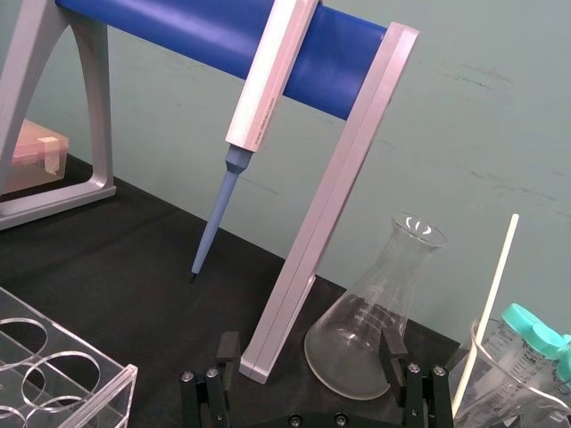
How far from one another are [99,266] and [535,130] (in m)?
0.645

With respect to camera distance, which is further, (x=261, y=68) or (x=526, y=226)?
(x=526, y=226)

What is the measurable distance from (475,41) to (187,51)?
482 mm

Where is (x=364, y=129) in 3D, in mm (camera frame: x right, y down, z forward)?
(51, -61, 237)

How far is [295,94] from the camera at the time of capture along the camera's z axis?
254mm

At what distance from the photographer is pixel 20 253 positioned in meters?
0.314

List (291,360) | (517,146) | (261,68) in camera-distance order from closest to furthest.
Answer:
(261,68), (291,360), (517,146)

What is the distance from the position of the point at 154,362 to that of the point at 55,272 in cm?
13.0

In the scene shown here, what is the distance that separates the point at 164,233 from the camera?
417 mm

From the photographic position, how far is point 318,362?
11.41 inches

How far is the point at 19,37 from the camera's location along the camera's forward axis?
283 millimetres

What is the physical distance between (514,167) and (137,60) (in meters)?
0.751

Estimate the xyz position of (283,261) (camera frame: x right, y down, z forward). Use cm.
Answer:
(-0.8, 5.3, 44.7)

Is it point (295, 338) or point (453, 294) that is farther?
point (453, 294)

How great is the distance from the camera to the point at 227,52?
259 millimetres

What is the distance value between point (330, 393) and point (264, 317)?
0.091 meters

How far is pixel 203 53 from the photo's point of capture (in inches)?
10.37

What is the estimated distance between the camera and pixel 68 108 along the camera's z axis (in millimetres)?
839

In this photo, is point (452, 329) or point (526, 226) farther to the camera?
point (452, 329)

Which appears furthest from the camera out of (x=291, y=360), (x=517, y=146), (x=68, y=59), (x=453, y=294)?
(x=68, y=59)

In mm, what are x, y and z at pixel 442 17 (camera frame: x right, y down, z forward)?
(239, -317, 545)

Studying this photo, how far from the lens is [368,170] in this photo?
656 mm

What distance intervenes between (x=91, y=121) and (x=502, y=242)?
0.664 meters
